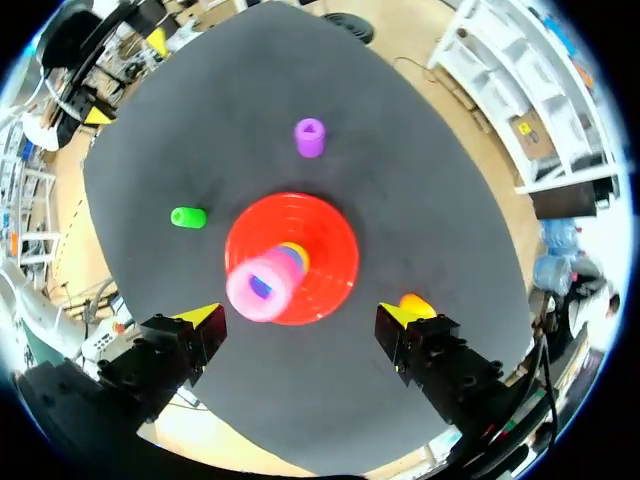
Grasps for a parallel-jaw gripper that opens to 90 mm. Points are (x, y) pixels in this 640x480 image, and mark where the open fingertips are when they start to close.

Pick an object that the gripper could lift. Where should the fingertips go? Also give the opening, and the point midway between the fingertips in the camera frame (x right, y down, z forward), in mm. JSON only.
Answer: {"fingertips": [[190, 235], [194, 201]], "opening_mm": 47, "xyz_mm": [-159, -21, 259]}

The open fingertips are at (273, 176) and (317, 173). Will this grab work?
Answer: No

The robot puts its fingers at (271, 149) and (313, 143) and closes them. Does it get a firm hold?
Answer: No

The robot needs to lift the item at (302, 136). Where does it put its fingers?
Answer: [[290, 143], [331, 139]]

